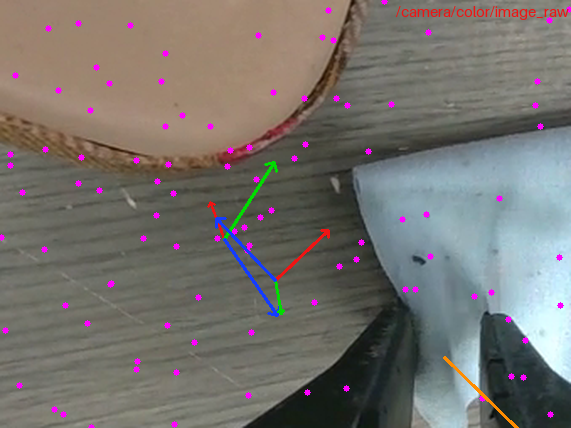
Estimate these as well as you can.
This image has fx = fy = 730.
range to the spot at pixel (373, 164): 130 mm.
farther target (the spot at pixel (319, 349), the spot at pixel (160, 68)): The spot at pixel (319, 349).
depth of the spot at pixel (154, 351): 148 mm.
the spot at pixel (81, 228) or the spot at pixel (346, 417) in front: The spot at pixel (346, 417).
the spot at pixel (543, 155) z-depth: 128 mm.
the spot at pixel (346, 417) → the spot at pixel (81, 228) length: 65 mm.
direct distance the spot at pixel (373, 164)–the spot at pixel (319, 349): 43 mm.
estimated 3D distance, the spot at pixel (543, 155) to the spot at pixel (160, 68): 77 mm.
